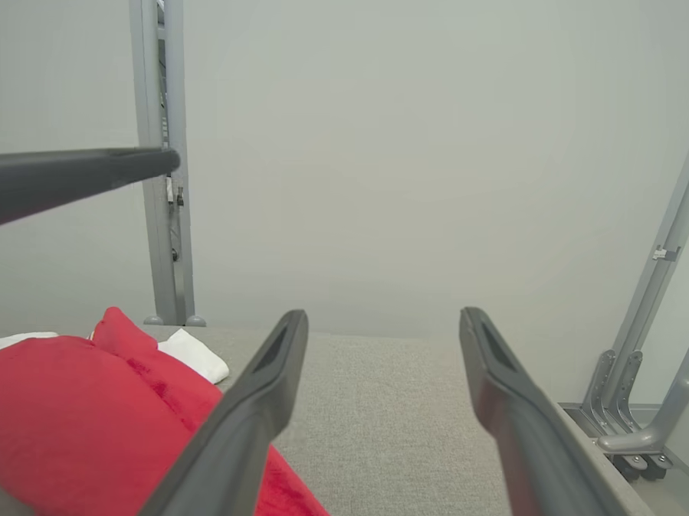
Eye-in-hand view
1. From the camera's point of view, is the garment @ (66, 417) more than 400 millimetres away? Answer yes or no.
No
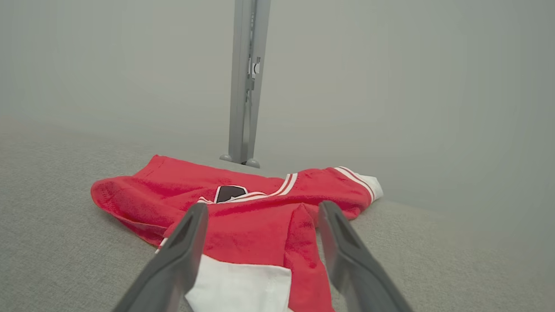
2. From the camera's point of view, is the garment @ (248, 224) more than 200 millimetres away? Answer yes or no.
Yes
